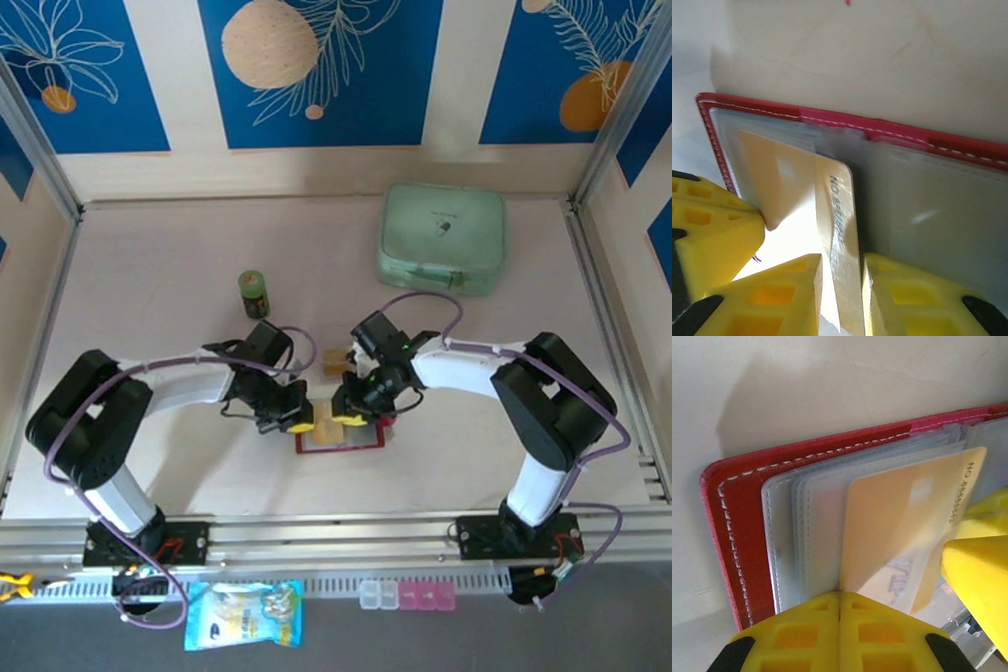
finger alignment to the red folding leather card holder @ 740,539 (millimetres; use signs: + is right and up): -24, +37
